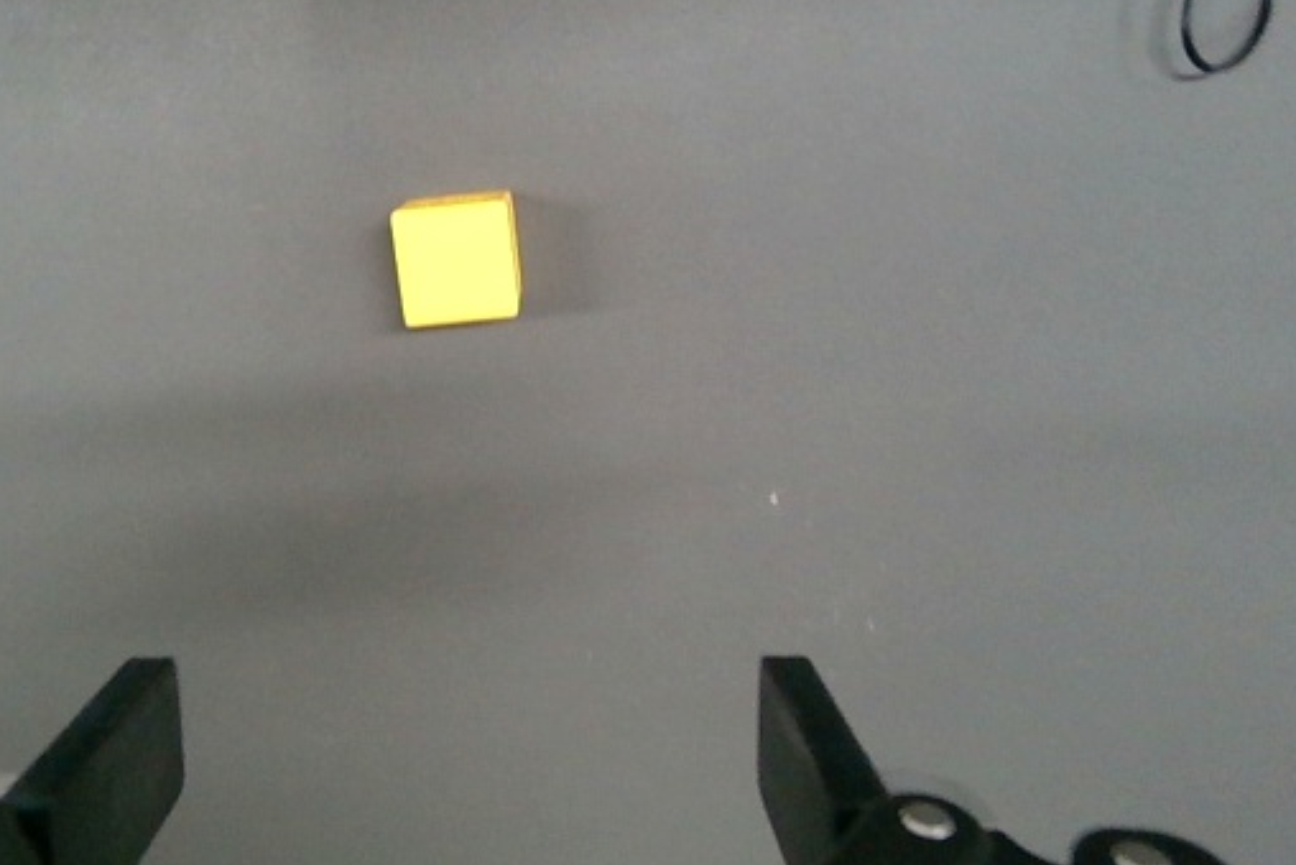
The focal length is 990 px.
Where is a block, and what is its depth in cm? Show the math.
Position in the image: (460, 238)
Opposite edges: (450, 198), (463, 323)
Apparent size = sqrt((463 - 450)^2 + (323 - 198)^2) = 126 px
Actual size: about 5.4 cm
Distance = focal length * actual size / apparent size = 990 * 5.4 / 126 = 42.4 cm
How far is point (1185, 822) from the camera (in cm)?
52.9
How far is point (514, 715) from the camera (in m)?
0.524
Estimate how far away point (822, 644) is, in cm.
51.0
